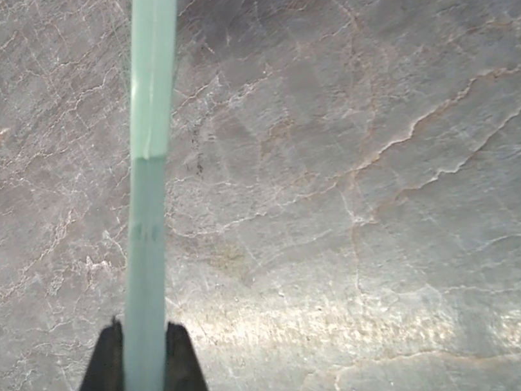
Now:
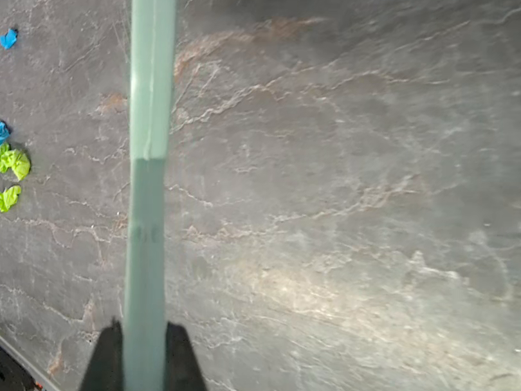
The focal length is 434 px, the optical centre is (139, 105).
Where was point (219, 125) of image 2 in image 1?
out of view
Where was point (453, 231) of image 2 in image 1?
[95, 236]
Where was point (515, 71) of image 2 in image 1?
[87, 133]
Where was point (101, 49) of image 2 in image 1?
out of view
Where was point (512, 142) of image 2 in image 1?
[98, 173]
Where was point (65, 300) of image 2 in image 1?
out of view
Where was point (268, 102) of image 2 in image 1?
out of view
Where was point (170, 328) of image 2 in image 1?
on the gripper
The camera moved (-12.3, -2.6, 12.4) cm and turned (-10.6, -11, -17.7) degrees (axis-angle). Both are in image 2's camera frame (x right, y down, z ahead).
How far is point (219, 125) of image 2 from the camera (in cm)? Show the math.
Same point in image 1: out of view, so can't triangulate
Depth ~ 26.7 cm
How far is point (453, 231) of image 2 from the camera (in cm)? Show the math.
Same point in image 1: (95, 236)
Lens distortion: small, but non-square pixels can throw off triangulation
Depth ~ 18.7 cm
